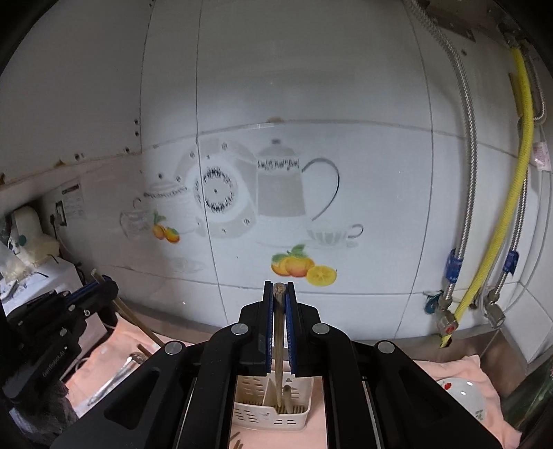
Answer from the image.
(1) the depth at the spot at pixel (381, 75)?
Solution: 7.6 in.
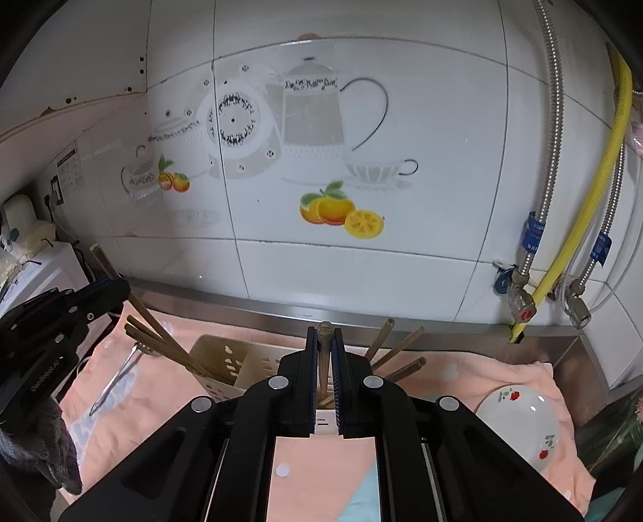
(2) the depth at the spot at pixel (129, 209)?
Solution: 13.5 in.
